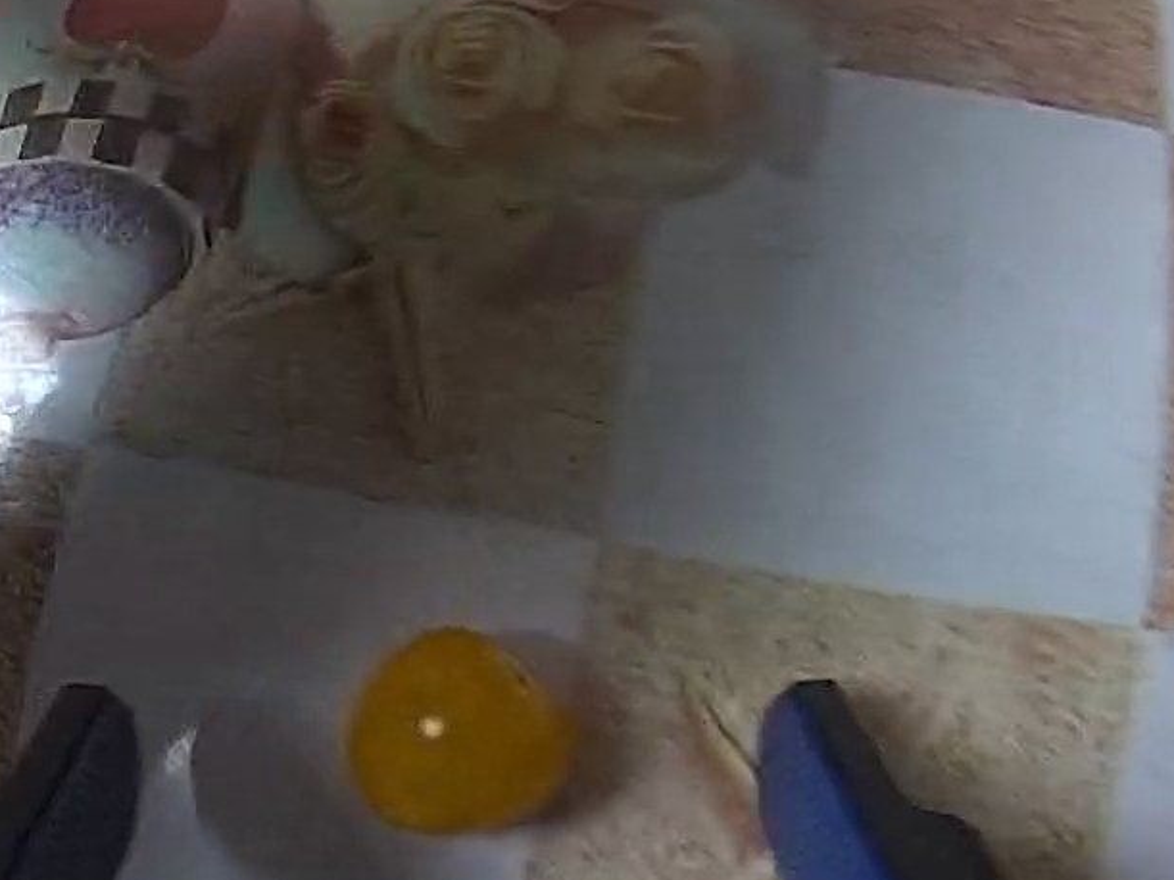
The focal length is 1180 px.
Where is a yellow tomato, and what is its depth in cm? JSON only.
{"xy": [460, 731], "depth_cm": 11.4}
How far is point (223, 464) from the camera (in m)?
0.145
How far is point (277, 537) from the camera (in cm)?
14.1
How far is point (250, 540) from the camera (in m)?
0.142
